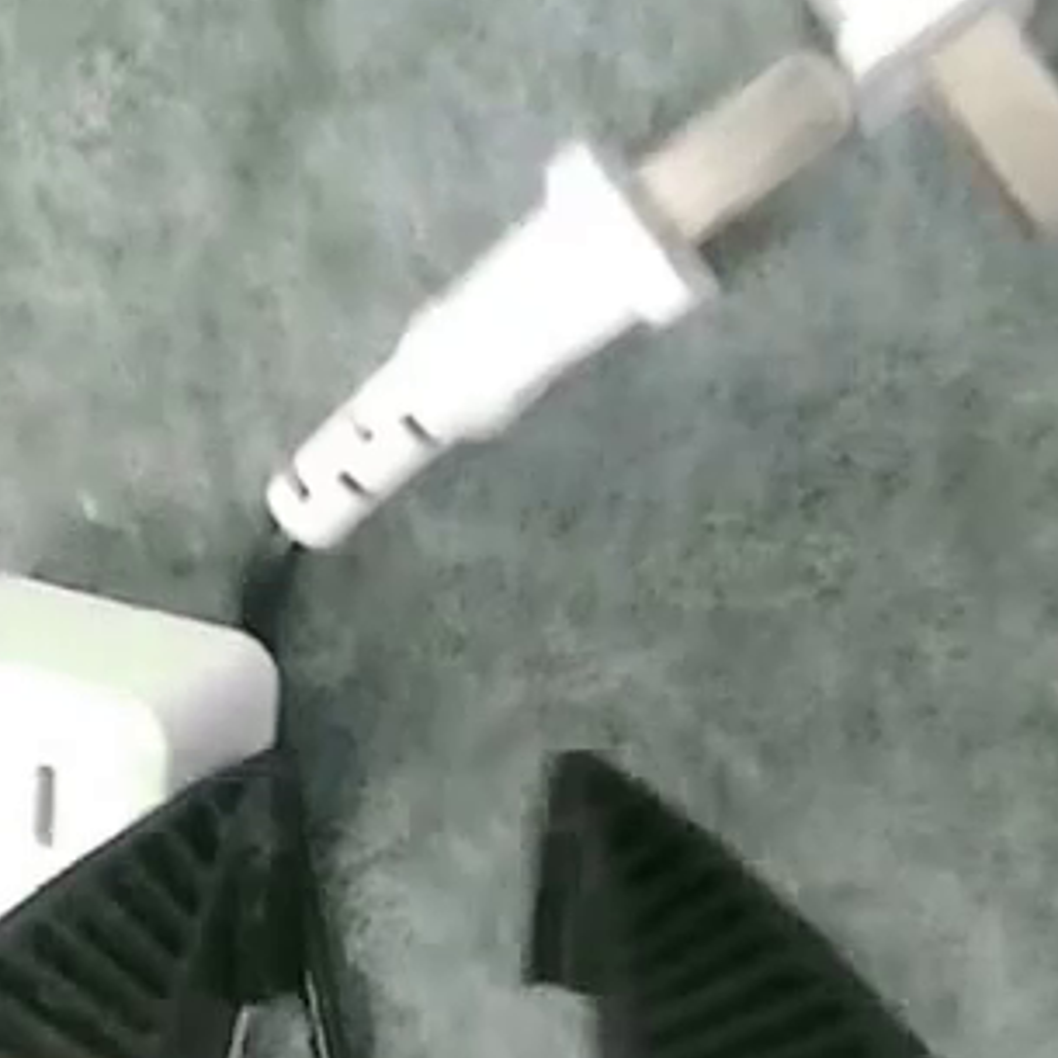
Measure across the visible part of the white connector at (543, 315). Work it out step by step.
Actual span: about 5.3 cm
Edge pixels: (314, 545), (802, 57)
Apparent span = sqrt((802 - 314)^2 + (545 - 57)^2) = 690 px
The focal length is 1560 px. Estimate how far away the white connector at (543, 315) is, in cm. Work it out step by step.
Distance = focal length * actual span / apparent span = 1560 * 5.3 / 690 = 12.0 cm
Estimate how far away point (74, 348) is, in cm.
13.4
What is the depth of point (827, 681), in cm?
13.2
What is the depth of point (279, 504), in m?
0.13
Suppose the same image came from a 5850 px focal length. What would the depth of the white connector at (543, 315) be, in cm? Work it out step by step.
Distance = focal length * actual span / apparent span = 5850 * 5.3 / 690 = 44.9 cm
